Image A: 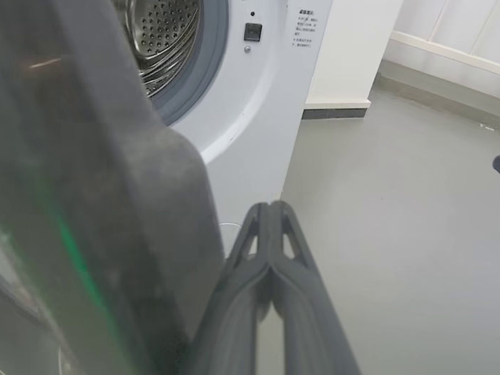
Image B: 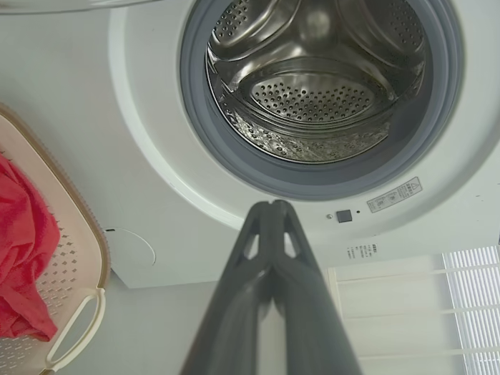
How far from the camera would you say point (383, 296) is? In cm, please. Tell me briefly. Approximately 180 centimeters.
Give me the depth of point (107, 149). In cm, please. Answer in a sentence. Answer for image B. I'd say 52 centimeters.
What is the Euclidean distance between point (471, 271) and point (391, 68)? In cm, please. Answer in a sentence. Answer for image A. It's about 127 centimeters.
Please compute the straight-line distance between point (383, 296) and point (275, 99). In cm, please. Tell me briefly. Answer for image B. About 141 centimeters, straight-line.
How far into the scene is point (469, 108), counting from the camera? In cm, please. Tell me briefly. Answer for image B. Roughly 40 centimeters.
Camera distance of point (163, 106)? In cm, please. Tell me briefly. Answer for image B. Roughly 49 centimeters.
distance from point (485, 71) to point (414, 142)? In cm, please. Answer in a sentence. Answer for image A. It comes to 67 centimeters.
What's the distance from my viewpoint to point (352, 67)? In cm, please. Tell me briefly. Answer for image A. Estimated at 125 centimeters.
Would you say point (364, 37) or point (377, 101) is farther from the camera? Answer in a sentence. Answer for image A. Point (377, 101) is the more distant one.
